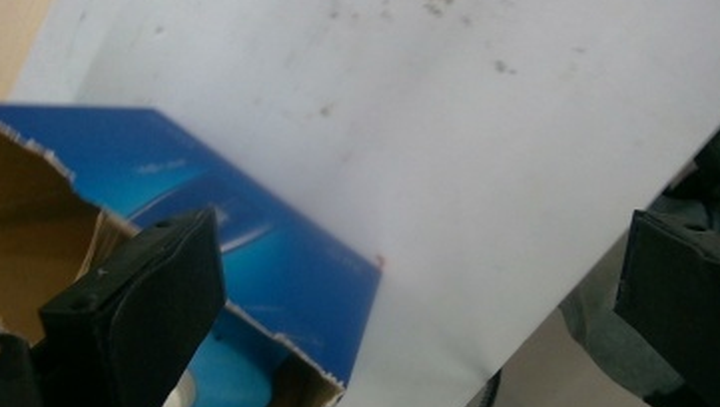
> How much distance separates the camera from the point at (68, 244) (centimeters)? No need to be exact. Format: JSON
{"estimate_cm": 32}
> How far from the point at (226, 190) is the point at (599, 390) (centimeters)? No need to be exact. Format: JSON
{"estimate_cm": 112}
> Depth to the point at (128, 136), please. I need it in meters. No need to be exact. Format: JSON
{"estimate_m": 0.30}
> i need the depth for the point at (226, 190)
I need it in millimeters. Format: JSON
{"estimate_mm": 327}
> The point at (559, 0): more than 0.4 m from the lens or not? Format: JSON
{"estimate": false}
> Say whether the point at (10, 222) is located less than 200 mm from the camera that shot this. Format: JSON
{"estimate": false}
